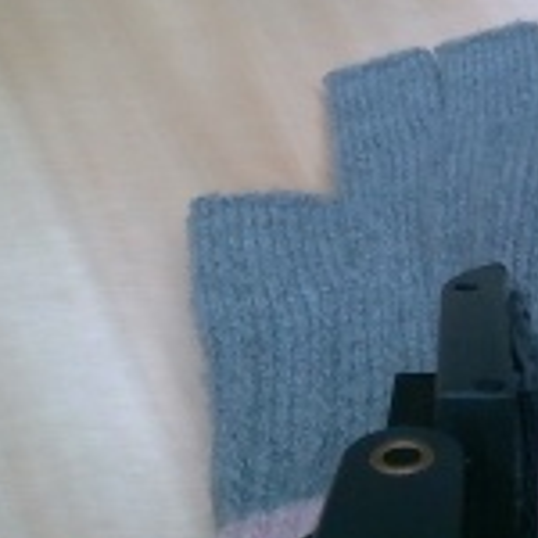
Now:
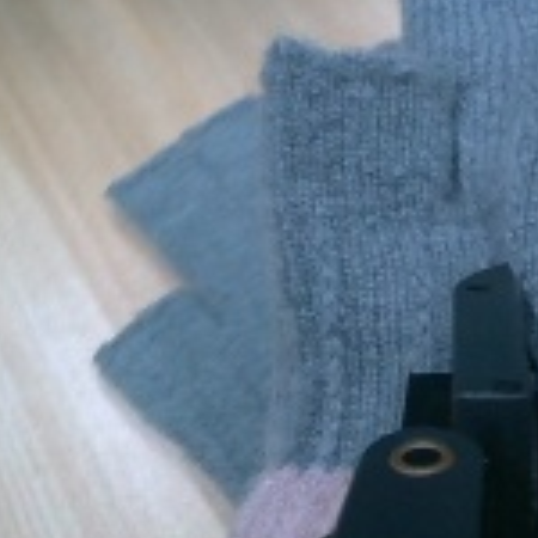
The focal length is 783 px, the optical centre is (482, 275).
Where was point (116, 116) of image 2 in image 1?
[146, 37]
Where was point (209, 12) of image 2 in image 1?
out of view
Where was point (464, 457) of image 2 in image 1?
on the gripper
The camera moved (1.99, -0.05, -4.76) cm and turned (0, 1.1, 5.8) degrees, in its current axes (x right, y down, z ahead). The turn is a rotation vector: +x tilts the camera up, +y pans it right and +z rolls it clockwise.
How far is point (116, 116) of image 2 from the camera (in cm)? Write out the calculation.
Match in image 1: (146, 37)
Lens distortion: small
Without the rotation = (146, 37) rotated by (0, -1.1, -5.8) degrees = (105, 71)
Parallax in y = 71 - 116 = -45 px
Pixels from centre = 71 - 275 = -204 px
Depth = (focal length · move down - pixels from centre · move ahead) / parallax = (783 · (-0.05) - (-204) · (-4.76)) / (-45) = (-39.15 - 971.04) / (-45) = -1010.19 / (-45) = 22.4 cm
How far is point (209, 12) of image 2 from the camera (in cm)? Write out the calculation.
Match in image 1: out of view, so can't triangulate
Depth ≈ 24.2 cm
